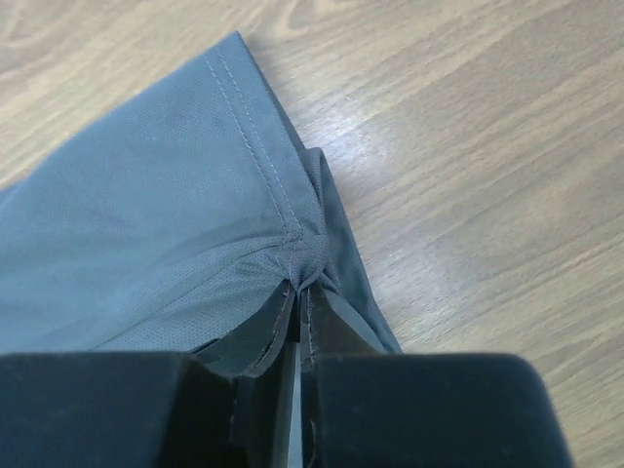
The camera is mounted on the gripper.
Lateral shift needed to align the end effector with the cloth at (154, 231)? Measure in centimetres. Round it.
Maybe 7 cm left.
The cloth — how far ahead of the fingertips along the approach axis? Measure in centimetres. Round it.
Roughly 4 cm ahead of the tips.
